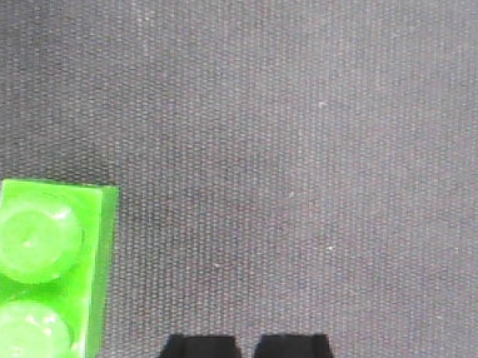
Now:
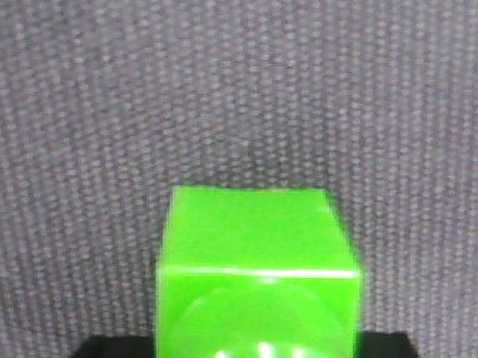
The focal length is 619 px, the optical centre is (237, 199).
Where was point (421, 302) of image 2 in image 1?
[169, 251]
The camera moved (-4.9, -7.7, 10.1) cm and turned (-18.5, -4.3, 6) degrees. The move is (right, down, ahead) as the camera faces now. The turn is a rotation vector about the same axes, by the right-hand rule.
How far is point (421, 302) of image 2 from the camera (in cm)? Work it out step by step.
Match in image 1: (169, 251)
Lens distortion: small
With the camera's turn undone = (169, 251) rotated by (18.5, 4.3, -6) degrees = (210, 53)
Disparity in y = 53 - 302 = -249 px
Pixels from centre = 53 - 199 = -146 px
Depth = (focal length * move down - pixels from centre * move ahead) / disparity = (619 * (-7.7) - (-146) * 10.1) / (-249) = (-4766.3 - (-1474.6)) / (-249) = -3291.7 / (-249) = 13.2 cm
